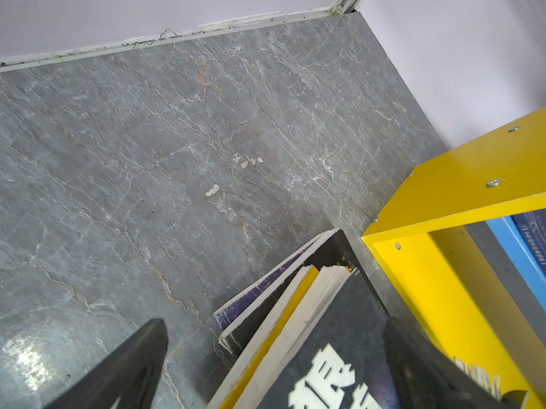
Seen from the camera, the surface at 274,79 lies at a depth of 32.1 centimetres.
